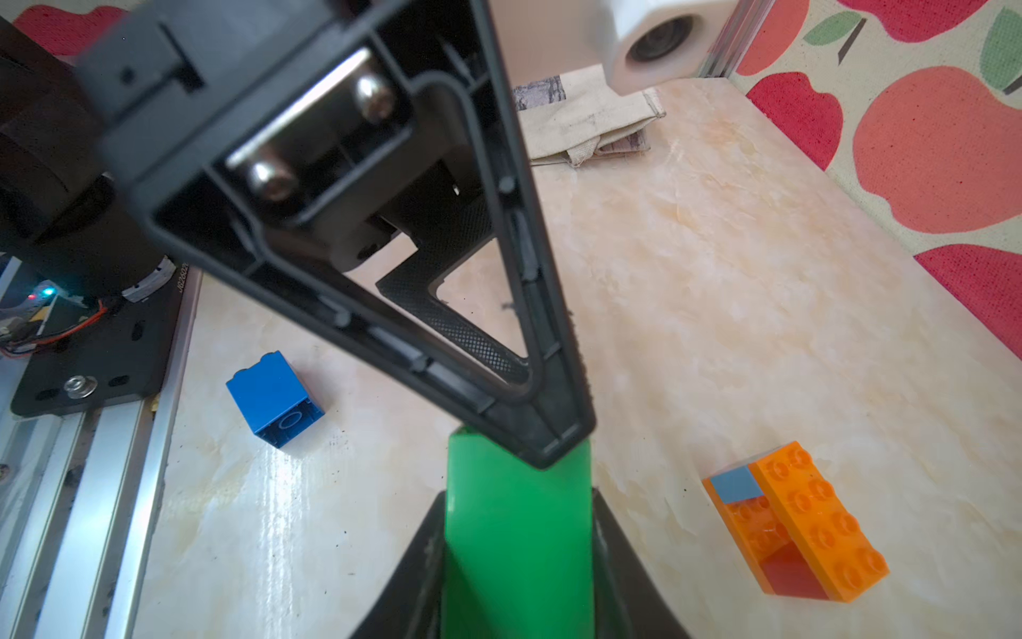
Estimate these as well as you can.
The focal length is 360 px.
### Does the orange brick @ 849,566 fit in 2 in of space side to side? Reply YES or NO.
YES

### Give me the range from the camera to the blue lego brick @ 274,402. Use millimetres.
210 mm

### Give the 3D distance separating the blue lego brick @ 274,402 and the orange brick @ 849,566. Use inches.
12.4 in

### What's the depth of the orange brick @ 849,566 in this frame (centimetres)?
17.7 cm

